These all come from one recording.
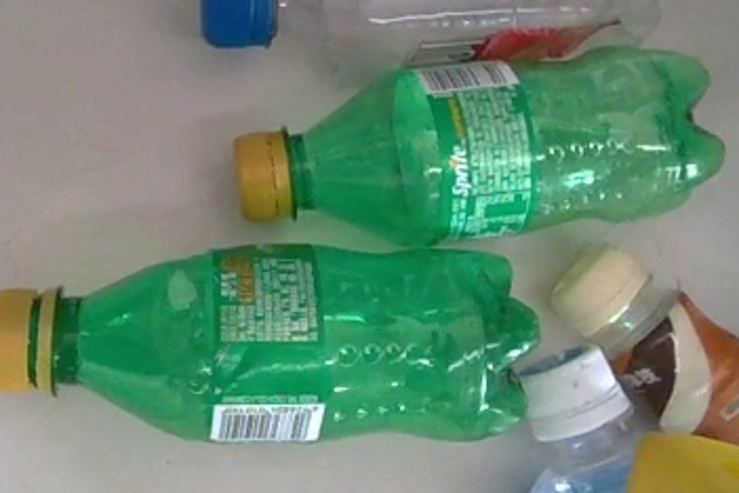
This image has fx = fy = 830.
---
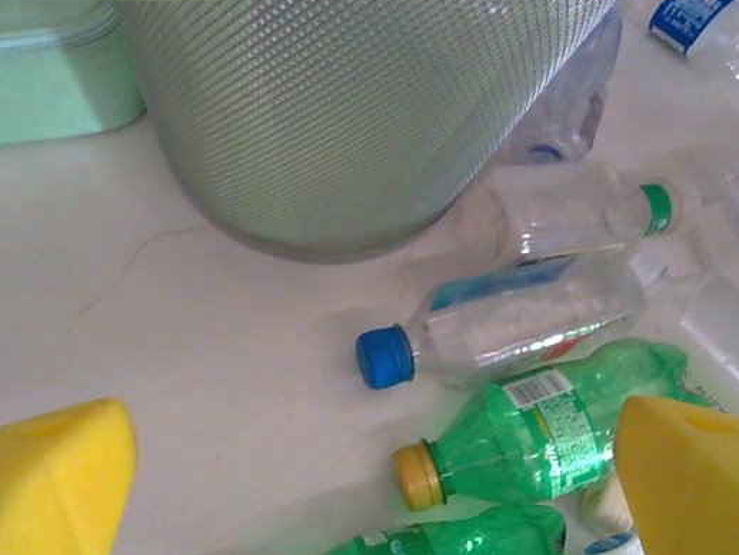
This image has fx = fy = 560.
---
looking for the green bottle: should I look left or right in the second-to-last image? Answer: left
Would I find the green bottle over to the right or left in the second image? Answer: right
